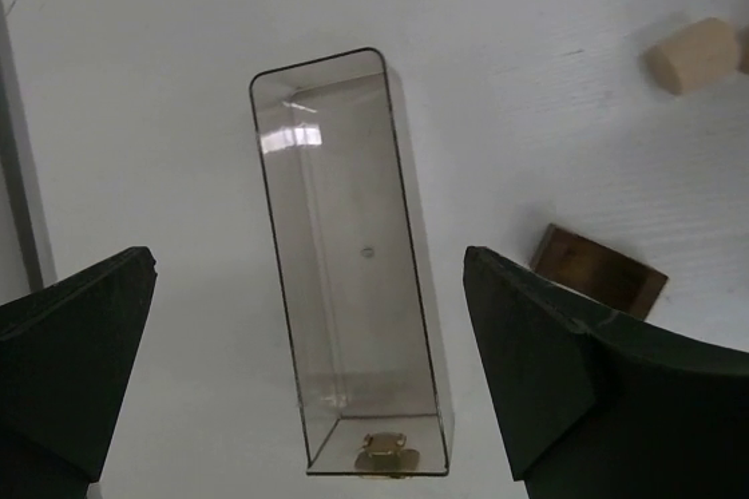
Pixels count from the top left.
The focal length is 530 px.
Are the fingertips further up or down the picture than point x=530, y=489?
In the picture, the fingertips appear further up.
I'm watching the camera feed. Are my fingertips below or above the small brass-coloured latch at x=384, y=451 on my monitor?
In the camera image, the fingertips are above the small brass-coloured latch at x=384, y=451.
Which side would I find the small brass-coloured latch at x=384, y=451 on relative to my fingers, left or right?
Hmm, right.
